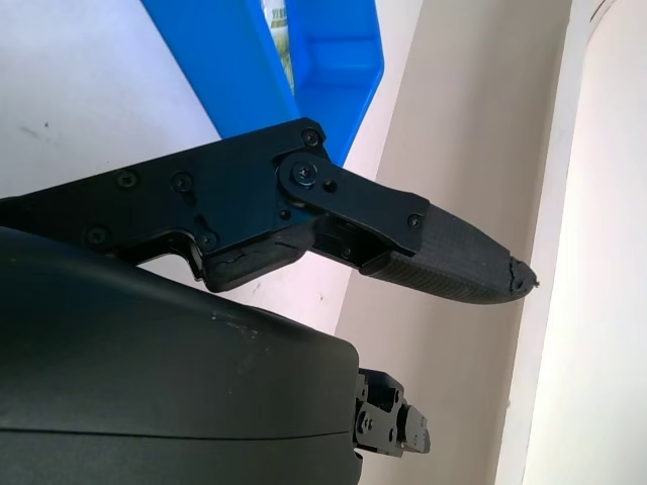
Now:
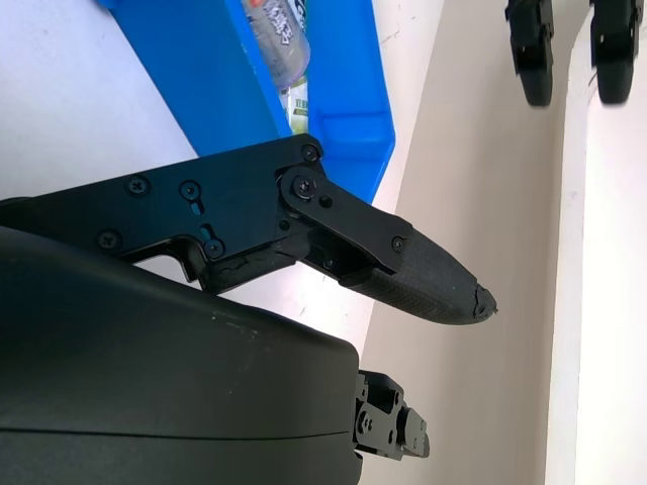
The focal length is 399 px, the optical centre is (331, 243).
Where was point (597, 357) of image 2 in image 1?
[570, 289]
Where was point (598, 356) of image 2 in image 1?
[571, 288]
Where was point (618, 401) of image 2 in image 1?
[583, 329]
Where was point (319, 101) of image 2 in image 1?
[306, 23]
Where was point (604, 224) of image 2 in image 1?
[590, 162]
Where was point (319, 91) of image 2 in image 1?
[306, 12]
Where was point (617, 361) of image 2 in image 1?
[587, 293]
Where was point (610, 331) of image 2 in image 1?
[584, 266]
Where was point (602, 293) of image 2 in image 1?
[580, 229]
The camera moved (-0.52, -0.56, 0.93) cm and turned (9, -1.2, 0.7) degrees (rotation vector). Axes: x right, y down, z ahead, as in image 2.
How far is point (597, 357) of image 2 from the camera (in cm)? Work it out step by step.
Same point in image 1: (570, 289)
Lens distortion: small
With the camera's turn undone = (570, 289) rotated by (-9, 1.2, -0.7) degrees = (590, 352)
Shift in x = 590 - 597 = -7 px, too small to triangulate
Estimated depth ≈ 54.4 cm
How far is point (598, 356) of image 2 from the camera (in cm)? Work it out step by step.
Same point in image 1: (571, 288)
Lens distortion: small
With the camera's turn undone = (571, 288) rotated by (-9, 1.2, -0.7) degrees = (591, 351)
Shift in x = 591 - 598 = -7 px, too small to triangulate
Estimated depth ≈ 54.5 cm
